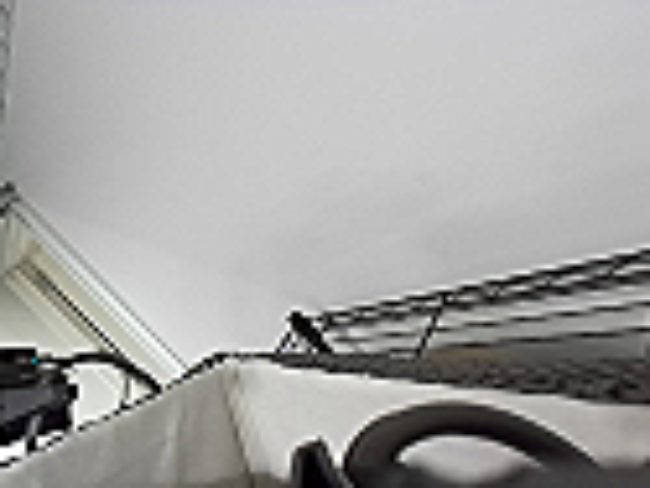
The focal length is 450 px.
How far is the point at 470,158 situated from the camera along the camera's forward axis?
508mm

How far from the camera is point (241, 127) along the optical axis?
2.172 ft

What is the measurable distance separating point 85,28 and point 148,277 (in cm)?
72.6

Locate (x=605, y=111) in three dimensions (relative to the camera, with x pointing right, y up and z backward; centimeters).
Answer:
(23.1, 11.0, -40.7)

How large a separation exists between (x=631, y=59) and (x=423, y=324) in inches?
17.49

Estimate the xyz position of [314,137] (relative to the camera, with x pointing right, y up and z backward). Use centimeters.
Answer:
(-1.5, 14.1, -60.6)

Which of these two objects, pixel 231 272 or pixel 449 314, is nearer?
pixel 449 314

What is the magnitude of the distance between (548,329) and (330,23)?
0.455 metres

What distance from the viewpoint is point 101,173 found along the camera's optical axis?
993 millimetres

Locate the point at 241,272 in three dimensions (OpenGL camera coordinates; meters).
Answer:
(-0.176, -0.060, -0.944)

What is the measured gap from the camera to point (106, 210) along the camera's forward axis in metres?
1.110

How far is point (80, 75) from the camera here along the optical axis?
2.587ft

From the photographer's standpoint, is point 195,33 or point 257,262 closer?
point 195,33

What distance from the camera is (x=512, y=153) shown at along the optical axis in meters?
0.479

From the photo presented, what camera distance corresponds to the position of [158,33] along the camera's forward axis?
0.626m

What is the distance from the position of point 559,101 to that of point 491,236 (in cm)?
18.4

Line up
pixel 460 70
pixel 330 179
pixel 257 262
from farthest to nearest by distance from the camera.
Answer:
1. pixel 257 262
2. pixel 330 179
3. pixel 460 70

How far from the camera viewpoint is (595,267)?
51.0 cm

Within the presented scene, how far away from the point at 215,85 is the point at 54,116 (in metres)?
0.538

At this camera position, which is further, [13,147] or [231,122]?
[13,147]

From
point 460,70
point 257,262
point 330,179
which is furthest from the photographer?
point 257,262

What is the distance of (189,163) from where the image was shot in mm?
790

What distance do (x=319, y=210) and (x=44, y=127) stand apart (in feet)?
2.464
